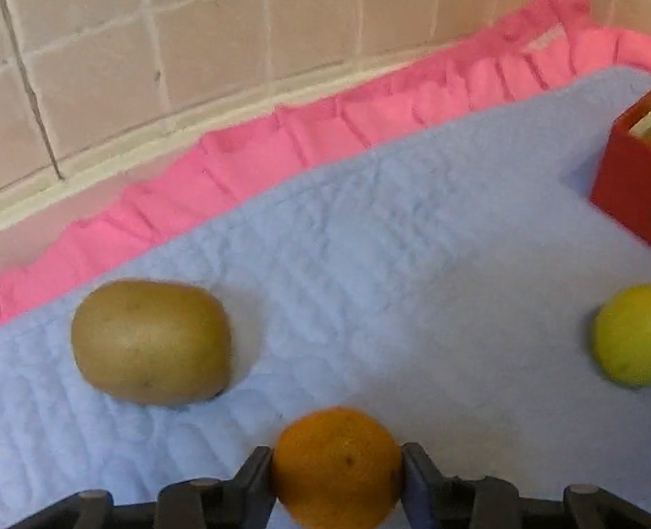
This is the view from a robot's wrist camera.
lens-to-point (159, 232) distance = 27.2cm
closer to viewer point (649, 26) vs point (311, 172) = point (311, 172)
point (562, 213) depth = 29.4cm
distance from camera to point (345, 196) = 29.6cm
point (102, 57) depth estimate = 26.0cm
distance point (649, 26) to point (311, 172) = 39.5cm
